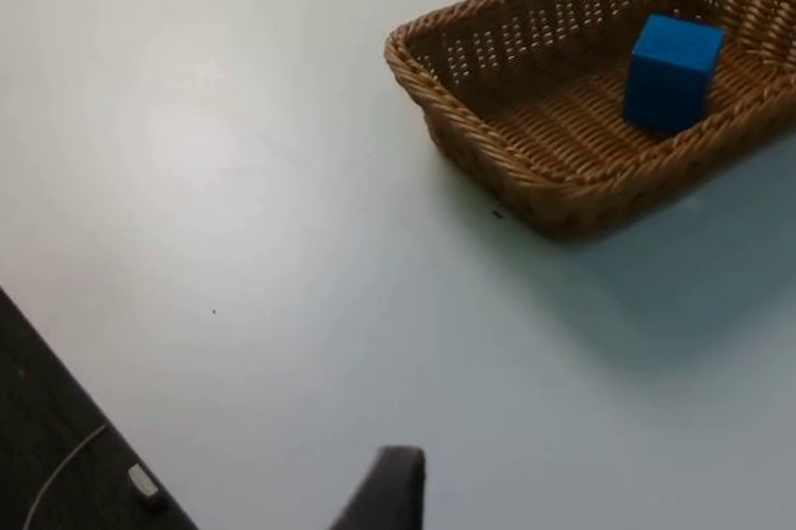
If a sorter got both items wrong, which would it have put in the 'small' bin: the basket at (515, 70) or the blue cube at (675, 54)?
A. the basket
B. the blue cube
A
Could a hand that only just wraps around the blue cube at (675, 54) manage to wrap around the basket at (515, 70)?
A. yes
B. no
B
